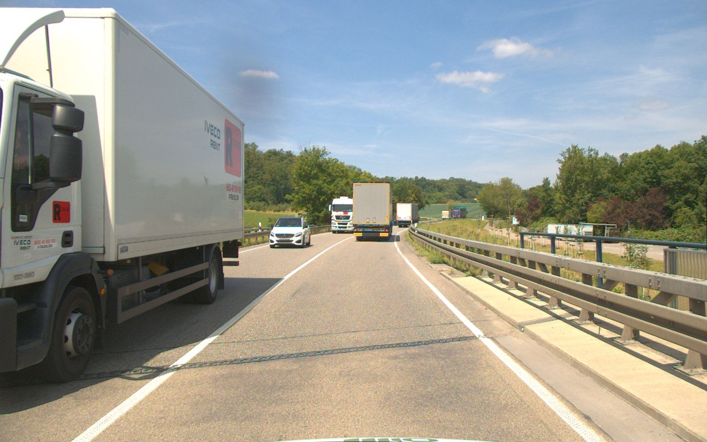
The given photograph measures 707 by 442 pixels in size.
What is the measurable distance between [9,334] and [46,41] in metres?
3.24

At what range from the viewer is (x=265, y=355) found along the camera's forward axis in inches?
266

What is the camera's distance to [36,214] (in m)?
5.36

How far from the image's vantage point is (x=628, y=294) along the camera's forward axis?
6862 millimetres

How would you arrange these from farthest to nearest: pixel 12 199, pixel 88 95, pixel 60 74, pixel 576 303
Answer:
pixel 576 303, pixel 88 95, pixel 60 74, pixel 12 199

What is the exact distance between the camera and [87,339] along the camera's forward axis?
583 centimetres

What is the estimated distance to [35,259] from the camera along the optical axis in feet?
17.5

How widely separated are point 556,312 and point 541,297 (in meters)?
1.58

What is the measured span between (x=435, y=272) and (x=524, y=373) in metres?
11.8

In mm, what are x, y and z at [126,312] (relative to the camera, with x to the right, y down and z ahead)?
(-2630, 1025, 6702)

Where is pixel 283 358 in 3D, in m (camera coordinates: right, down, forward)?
(-0.85, 1.52, 6.74)

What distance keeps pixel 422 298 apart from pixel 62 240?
25.6 feet

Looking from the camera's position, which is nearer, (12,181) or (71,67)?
(12,181)

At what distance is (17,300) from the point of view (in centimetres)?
539

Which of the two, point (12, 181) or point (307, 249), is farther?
point (307, 249)

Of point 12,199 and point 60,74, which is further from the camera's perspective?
point 60,74

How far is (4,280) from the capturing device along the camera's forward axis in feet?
17.4

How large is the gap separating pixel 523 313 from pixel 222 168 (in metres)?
5.91

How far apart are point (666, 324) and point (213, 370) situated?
4.50 m

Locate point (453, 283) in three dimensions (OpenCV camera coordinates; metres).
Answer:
(2.34, 1.55, 14.73)

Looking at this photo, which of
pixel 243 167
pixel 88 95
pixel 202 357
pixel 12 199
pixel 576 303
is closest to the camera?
pixel 12 199

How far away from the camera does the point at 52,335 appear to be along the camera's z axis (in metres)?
5.41

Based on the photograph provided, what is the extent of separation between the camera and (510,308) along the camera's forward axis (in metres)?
9.88
